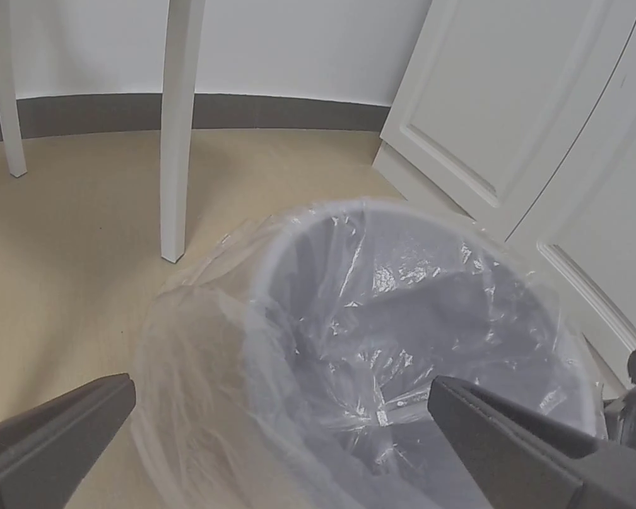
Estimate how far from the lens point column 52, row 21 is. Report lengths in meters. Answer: Approx. 0.397 meters
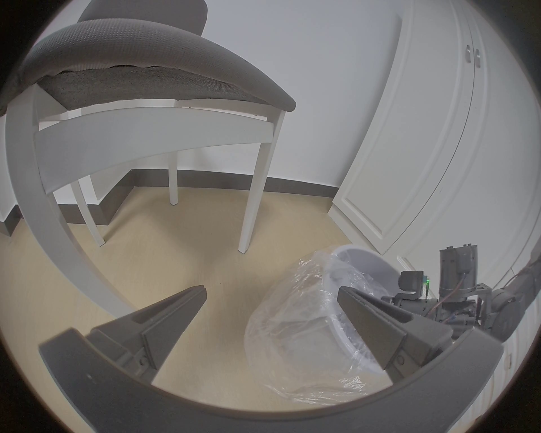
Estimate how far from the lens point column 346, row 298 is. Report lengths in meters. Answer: Approx. 0.084 meters
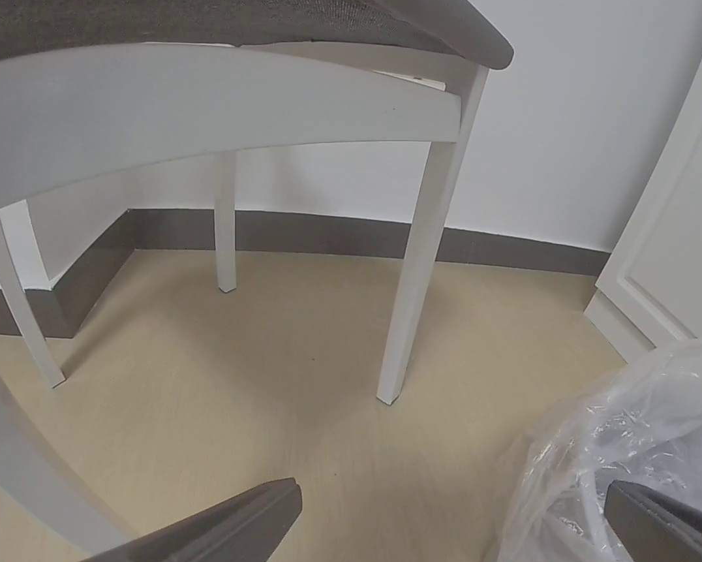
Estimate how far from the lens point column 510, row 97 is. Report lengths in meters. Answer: Approx. 0.619 meters
